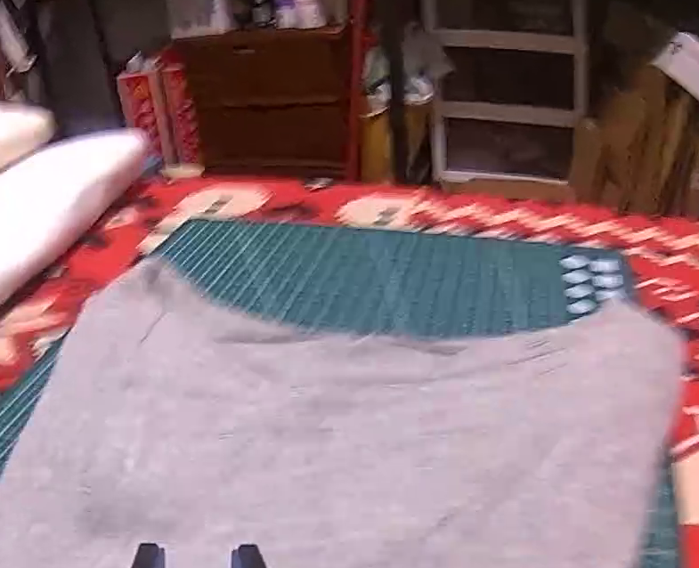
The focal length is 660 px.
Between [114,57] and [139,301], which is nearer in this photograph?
[139,301]

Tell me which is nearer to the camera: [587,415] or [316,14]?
[587,415]

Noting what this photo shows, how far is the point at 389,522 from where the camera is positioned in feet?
0.63

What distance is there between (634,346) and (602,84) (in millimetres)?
1678

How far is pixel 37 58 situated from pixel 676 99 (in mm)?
1837

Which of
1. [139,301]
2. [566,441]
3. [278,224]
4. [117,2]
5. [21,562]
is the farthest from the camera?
[117,2]

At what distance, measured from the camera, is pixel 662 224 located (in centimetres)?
44.5

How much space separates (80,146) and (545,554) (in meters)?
0.48

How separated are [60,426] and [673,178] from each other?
1601mm

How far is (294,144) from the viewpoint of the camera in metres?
1.82

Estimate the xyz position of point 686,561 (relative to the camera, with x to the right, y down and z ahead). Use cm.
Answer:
(12.1, 8.6, 19.1)

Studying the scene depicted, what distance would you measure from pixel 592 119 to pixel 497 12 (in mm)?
385

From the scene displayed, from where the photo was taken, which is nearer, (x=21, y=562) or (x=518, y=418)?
(x=21, y=562)

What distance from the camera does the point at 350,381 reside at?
257 mm

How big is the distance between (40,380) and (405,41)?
1601mm

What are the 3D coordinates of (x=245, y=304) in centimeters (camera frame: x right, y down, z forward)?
(-5.6, 1.1, 35.2)

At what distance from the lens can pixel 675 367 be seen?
24.7 cm

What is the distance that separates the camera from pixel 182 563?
0.18m

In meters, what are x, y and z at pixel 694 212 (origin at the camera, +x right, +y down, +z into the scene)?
(0.899, -0.216, 1.538)

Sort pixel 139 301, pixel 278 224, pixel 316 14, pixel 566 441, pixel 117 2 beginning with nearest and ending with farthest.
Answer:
pixel 566 441 → pixel 139 301 → pixel 278 224 → pixel 316 14 → pixel 117 2

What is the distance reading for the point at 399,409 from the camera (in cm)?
24.3

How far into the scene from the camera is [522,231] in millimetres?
436

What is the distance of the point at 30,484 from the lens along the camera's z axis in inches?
8.04
